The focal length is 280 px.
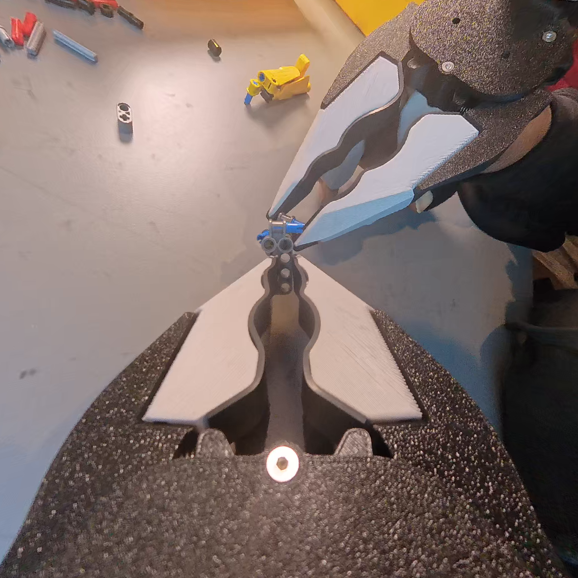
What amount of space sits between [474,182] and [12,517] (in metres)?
0.375

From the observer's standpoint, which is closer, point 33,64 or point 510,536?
point 510,536

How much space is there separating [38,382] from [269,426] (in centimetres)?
10.2

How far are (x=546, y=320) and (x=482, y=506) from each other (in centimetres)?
26.6

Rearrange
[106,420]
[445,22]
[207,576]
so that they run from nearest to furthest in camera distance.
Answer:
[207,576] < [106,420] < [445,22]

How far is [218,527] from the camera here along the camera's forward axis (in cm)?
4.5

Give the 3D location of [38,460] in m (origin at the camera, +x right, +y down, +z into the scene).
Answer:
(-0.095, 0.065, 0.106)

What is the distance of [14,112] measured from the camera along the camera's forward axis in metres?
0.144

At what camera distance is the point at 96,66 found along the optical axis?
0.173 metres

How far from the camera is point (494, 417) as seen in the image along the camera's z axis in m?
0.210

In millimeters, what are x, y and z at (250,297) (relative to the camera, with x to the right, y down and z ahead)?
(-14, 3, 103)

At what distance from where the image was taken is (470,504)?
50 millimetres

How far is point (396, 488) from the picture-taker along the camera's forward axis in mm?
49

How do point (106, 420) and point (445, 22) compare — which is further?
point (445, 22)

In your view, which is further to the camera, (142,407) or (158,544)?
(142,407)

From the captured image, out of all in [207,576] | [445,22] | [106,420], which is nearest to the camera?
[207,576]

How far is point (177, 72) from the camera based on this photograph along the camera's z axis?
0.649 feet

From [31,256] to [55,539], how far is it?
125 mm

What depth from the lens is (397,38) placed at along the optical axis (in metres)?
0.146

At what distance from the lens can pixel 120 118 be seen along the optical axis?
159 millimetres

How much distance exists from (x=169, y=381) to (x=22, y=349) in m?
0.089

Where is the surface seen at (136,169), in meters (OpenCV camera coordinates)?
(-0.088, -0.069, 0.161)

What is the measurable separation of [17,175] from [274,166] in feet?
0.475
